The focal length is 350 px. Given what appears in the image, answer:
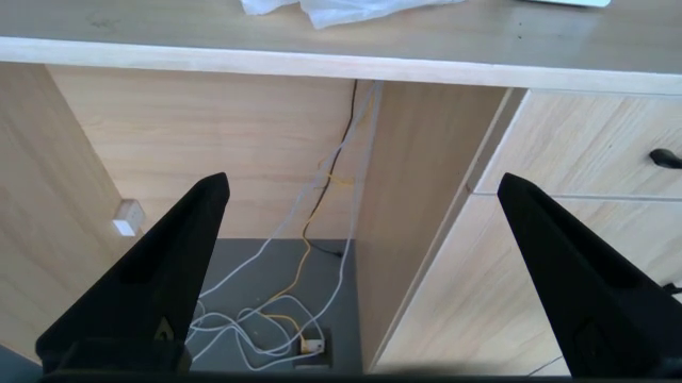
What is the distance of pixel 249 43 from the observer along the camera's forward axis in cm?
26.8

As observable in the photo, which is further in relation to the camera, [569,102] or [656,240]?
[656,240]

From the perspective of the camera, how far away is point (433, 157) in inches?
19.83

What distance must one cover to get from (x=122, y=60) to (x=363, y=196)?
2.726ft

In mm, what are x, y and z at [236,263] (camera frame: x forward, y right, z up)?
(1210, -361, -203)

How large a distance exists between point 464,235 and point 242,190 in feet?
2.569

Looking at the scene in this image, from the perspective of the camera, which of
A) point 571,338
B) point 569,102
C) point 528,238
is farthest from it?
point 569,102

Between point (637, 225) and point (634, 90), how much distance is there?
0.772 ft

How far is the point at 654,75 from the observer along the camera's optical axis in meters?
0.289

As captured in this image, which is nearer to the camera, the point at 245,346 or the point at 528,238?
the point at 528,238

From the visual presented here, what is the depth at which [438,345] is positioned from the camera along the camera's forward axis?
761 mm

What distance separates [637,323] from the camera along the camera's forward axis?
0.246 ft

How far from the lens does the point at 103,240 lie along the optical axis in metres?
1.003

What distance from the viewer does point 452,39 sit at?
298 millimetres

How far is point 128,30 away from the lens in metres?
0.270

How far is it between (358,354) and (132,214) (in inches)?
31.36

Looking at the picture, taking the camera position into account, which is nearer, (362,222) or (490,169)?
(490,169)

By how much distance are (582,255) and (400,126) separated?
606 mm

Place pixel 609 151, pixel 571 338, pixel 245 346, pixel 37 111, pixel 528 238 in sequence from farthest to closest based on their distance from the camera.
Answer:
pixel 245 346
pixel 37 111
pixel 609 151
pixel 528 238
pixel 571 338

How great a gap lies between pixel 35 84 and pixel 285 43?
78.2 cm

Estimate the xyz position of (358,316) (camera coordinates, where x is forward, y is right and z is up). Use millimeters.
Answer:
(1121, 46, -352)

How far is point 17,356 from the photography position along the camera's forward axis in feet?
2.522

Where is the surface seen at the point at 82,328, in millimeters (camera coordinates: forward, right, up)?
(72, -52, -25)
